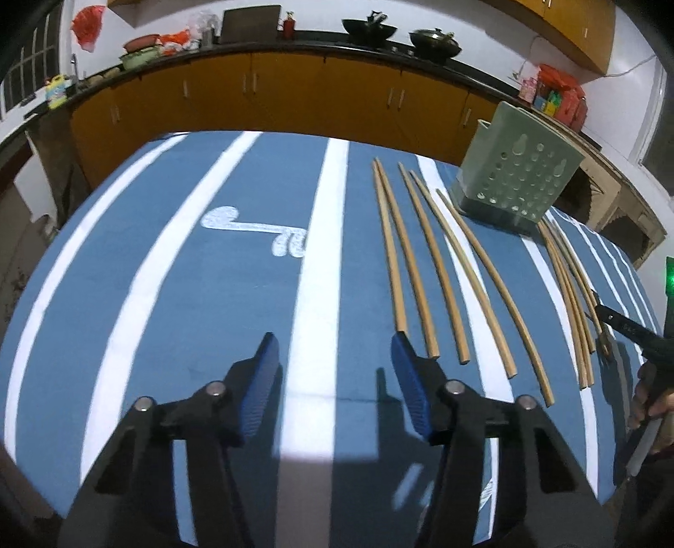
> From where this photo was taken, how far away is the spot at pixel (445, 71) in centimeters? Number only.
90.5
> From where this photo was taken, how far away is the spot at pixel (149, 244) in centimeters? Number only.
17.9
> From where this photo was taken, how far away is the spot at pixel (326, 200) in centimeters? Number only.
24.4
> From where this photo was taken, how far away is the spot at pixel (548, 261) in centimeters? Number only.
25.2
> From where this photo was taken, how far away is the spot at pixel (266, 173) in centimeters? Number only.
26.2
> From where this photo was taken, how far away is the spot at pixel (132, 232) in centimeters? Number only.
18.3
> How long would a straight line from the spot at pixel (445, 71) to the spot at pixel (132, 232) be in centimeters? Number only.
141.4
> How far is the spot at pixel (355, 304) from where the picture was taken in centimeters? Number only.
17.5
